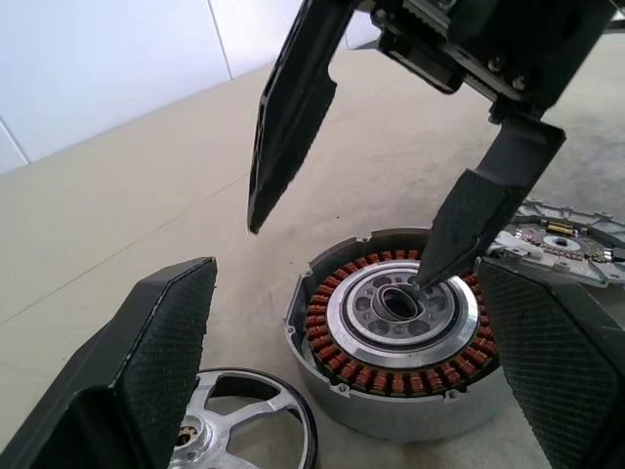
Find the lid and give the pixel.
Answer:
(235, 436)

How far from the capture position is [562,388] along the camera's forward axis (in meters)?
0.068

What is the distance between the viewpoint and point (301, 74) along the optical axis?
4.35 inches

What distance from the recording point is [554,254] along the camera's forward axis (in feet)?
0.602

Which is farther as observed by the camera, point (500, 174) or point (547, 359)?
point (500, 174)

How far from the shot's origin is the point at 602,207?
22.3 cm

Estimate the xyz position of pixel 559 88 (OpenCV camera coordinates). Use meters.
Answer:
(0.068, -0.041, 0.105)

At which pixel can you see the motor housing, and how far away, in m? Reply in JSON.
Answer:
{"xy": [395, 327], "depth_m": 0.154}

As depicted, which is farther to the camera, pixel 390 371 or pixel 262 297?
pixel 262 297

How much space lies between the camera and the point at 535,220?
211mm

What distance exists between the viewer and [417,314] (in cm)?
15.8

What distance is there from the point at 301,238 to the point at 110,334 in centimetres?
20.6

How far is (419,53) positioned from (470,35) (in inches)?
1.29

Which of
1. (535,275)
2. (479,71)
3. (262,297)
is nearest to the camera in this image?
(535,275)

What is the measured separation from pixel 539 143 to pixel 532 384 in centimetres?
8.0

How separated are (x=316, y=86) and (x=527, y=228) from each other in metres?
0.152

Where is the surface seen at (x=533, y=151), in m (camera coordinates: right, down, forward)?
(0.071, -0.027, 0.122)

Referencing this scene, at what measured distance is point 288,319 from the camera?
0.579 feet

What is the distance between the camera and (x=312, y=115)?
0.393 feet
